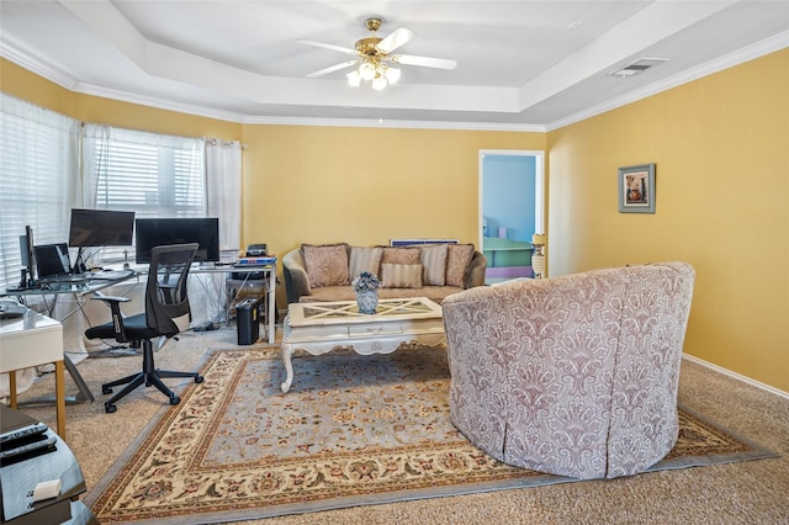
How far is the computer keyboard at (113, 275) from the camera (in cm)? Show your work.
Edges: (90, 275), (135, 275)
Actual size ≈ 37.9 cm
Size in pixels = 135 − 90 = 45 px
Focal length ≈ 450 px
Distance from the camera = focal length × actual size / size in pixels = 450 × 37.9 / 45 = 379.0 cm
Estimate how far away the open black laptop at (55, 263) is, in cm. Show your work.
Edges: (35, 262), (69, 257)
Actual size ≈ 26.8 cm
Size in pixels = √((69 − 35)² + (262 − 257)²) = 34 px
Distance from the camera = focal length × actual size / size in pixels = 450 × 26.8 / 34 = 354.7 cm
